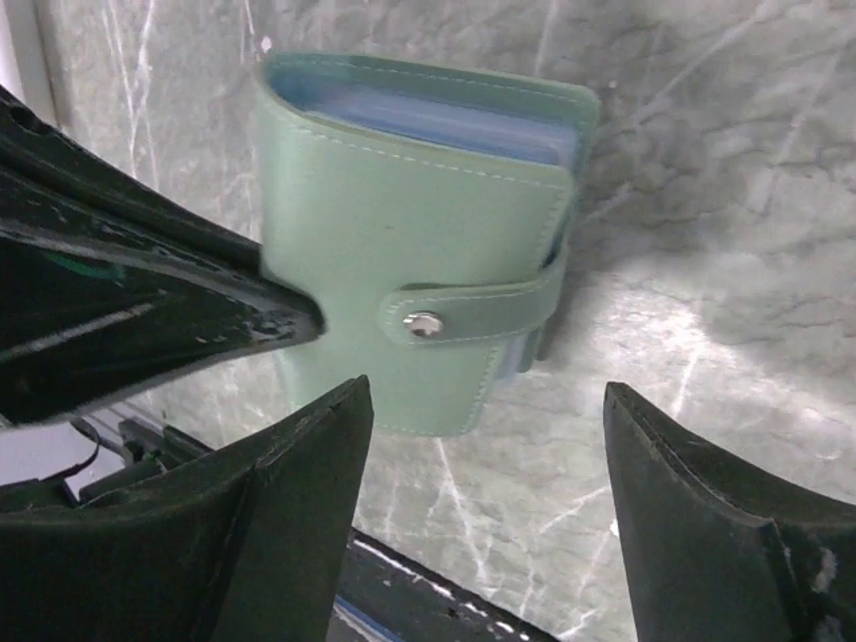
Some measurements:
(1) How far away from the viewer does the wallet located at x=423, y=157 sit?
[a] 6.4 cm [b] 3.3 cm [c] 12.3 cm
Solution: c
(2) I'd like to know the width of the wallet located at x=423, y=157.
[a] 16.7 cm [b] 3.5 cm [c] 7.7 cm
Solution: c
